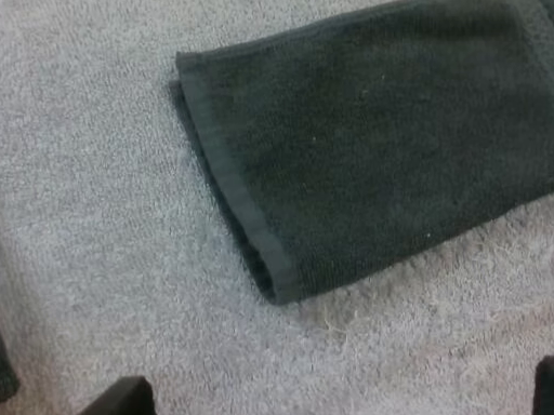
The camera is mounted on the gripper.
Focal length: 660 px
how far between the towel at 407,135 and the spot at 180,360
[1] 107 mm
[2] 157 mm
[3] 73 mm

2

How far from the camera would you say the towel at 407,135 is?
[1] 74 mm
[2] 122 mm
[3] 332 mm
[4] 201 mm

3

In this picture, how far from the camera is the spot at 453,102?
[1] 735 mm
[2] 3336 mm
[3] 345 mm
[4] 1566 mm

3

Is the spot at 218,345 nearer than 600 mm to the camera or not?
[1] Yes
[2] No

1

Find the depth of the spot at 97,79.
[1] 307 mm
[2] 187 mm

1

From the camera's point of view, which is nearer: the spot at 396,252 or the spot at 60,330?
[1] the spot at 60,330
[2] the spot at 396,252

1

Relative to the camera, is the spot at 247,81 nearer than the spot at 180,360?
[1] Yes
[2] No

2

